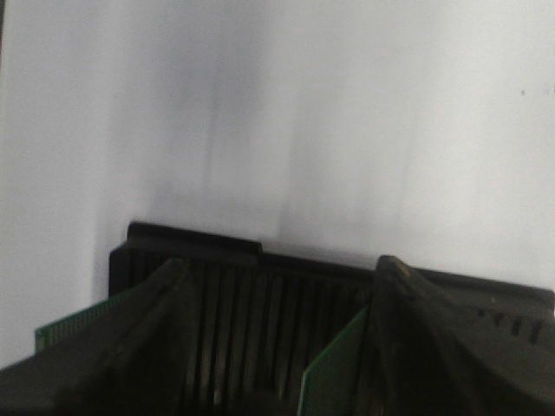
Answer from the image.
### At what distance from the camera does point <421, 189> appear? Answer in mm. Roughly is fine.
about 260 mm

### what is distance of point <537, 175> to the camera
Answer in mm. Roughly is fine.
about 248 mm

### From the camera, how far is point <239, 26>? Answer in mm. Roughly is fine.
about 272 mm

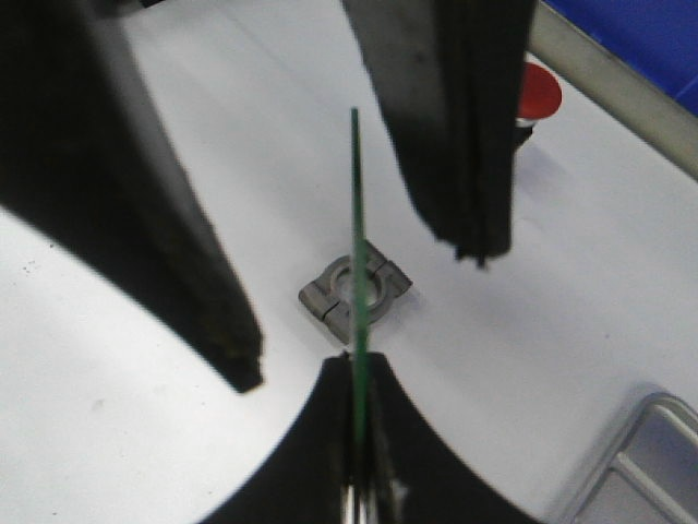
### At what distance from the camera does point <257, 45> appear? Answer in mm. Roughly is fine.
about 369 mm

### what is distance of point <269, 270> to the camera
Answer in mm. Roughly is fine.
about 299 mm

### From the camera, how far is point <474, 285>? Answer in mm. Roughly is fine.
about 316 mm

